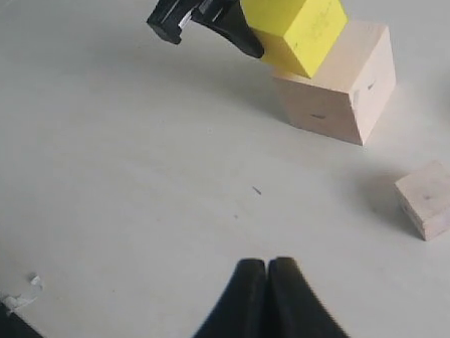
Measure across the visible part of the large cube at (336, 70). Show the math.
Real span: about 11.0 cm
Edges: (319, 133), (351, 21)
Span in the image = sqrt((351 - 319)^2 + (133 - 21)^2) = 116 px
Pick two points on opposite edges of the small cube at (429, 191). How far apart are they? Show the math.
Real span: about 5.3 cm
Edges: (418, 170), (449, 229)
Span in the image = sqrt((449 - 418)^2 + (229 - 170)^2) = 67 px
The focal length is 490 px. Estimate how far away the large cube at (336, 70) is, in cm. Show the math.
Depth = focal length * real span / span in the image = 490 * 11.0 / 116 = 46.5 cm
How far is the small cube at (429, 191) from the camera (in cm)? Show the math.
Depth = focal length * real span / span in the image = 490 * 5.3 / 67 = 38.8 cm
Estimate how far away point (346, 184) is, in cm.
45.7
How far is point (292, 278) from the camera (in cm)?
10.4
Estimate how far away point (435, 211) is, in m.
0.37
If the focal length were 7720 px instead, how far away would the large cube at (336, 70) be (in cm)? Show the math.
Depth = focal length * real span / span in the image = 7720 * 11.0 / 116 = 732.1 cm
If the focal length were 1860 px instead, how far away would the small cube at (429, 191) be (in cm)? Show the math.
Depth = focal length * real span / span in the image = 1860 * 5.3 / 67 = 147.1 cm
